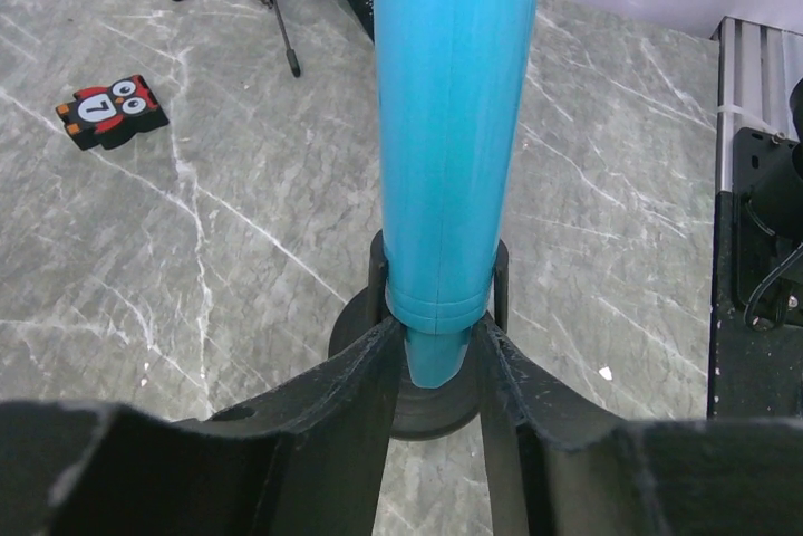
Relative to the gripper, how far over to the left or right is the small black stand at x=433, y=410, in centimeters? Reply in plain English.
Estimate: 0.7 centimetres to the left.
how far forward must the claw go to be level with the small black stand at x=433, y=410
Use centimeters. Reply in plain English.
Looks like 4.3 centimetres.
